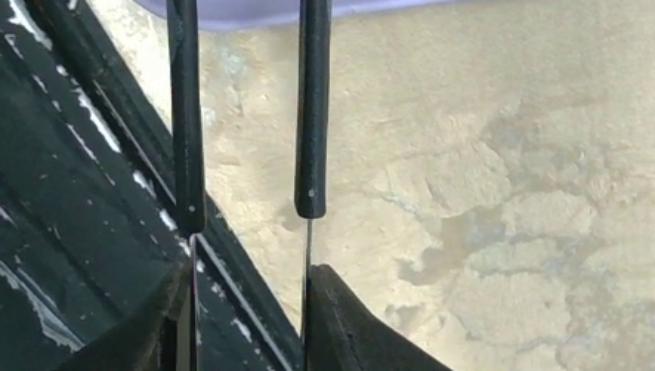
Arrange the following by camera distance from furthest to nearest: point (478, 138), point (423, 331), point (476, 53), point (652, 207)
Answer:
point (423, 331), point (652, 207), point (478, 138), point (476, 53)

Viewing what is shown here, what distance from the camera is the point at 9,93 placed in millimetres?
185

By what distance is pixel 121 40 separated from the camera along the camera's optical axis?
187mm

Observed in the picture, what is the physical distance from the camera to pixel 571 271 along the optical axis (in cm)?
29.1

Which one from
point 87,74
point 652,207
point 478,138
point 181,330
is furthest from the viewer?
point 652,207

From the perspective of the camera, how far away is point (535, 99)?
230mm

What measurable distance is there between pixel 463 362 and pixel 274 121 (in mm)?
173

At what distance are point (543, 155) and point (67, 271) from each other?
18.2cm

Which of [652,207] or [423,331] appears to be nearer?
[652,207]

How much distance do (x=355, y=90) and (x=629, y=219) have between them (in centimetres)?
13.9

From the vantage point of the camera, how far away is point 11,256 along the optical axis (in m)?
0.218

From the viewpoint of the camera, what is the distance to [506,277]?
28.6cm

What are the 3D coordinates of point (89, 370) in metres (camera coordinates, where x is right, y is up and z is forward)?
(-0.031, -0.024, 0.081)

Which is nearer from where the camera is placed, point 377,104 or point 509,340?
point 377,104

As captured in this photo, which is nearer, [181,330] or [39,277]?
[181,330]

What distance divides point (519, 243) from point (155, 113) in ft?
0.520

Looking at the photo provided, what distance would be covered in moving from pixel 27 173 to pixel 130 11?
2.58 inches

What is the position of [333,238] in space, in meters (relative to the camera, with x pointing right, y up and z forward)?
(0.002, -0.021, 0.253)

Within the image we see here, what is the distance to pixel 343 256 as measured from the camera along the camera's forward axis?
0.259m

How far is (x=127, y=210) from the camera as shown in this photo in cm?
22.0

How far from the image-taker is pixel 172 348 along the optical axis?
92 millimetres

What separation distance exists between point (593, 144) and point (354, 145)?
91mm

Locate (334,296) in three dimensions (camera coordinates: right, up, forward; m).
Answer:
(0.001, -0.020, 0.117)
